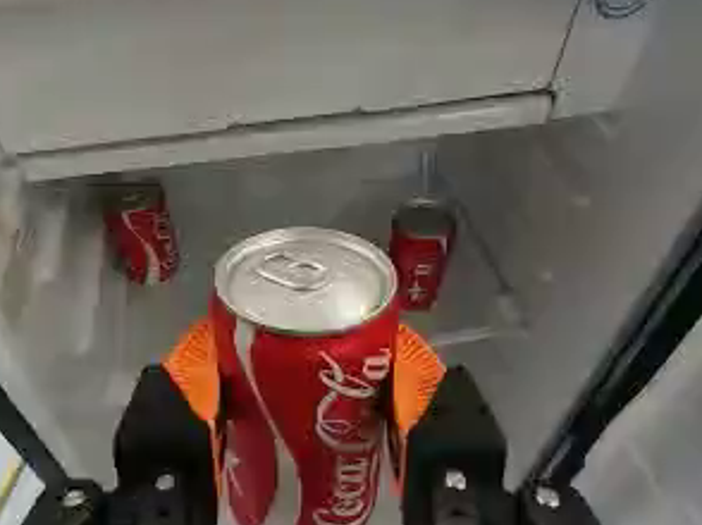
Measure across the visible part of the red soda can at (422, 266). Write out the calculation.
Actual span ≈ 10.6 cm
Endpoints: (422, 199), (422, 309)
Span in pixels = 309 - 199 = 110 px
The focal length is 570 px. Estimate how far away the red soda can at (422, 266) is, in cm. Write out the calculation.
Depth = focal length · actual span / span in pixels = 570 · 10.6 / 110 = 54.9 cm
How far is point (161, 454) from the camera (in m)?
0.133
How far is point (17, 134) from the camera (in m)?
0.309
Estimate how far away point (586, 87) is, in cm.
36.7
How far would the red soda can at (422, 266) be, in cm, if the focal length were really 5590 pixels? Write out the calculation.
Depth = focal length · actual span / span in pixels = 5590 · 10.6 / 110 = 538.7 cm
